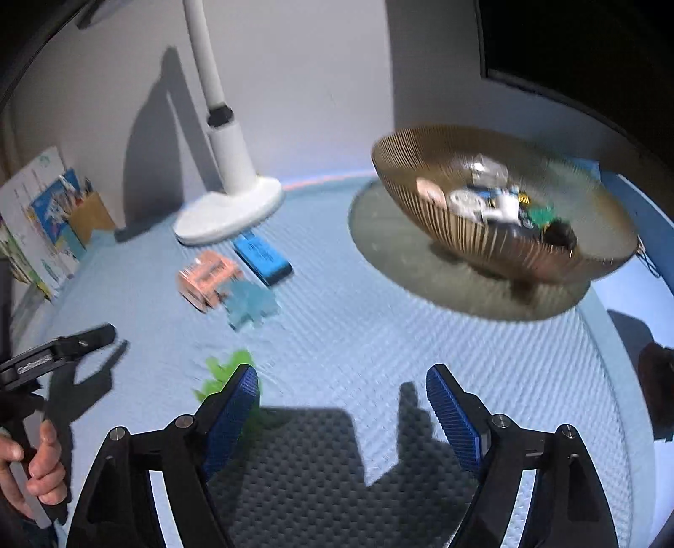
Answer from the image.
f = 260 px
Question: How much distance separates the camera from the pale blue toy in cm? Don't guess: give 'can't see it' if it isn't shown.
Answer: Depth: 18.1 centimetres.

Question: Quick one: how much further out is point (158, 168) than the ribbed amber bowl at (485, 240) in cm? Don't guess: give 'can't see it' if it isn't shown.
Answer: Depth difference is 21.9 centimetres.

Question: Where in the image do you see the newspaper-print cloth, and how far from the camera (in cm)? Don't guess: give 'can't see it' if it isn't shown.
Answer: can't see it

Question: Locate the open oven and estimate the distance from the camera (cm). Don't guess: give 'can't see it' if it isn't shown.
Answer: can't see it

